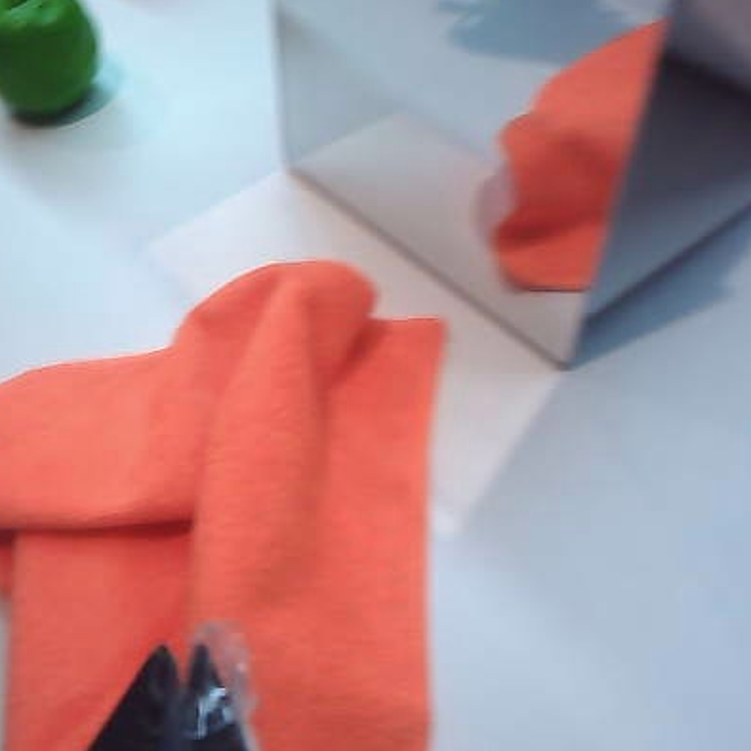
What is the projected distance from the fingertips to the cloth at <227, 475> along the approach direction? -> Around 7.0 inches.
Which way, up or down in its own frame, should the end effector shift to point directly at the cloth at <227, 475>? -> Down.
